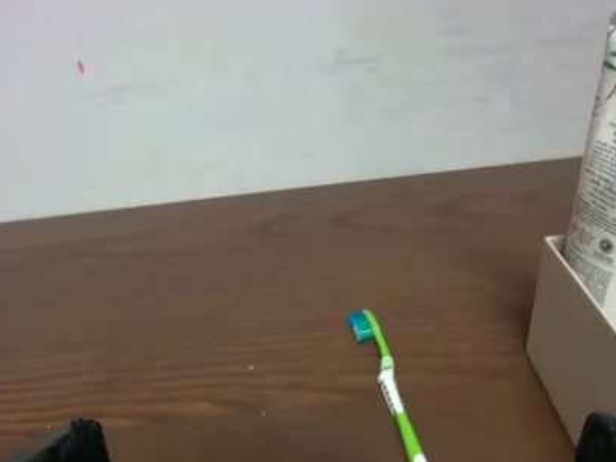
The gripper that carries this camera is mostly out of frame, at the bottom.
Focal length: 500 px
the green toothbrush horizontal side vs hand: right
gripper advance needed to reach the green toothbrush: 25 centimetres
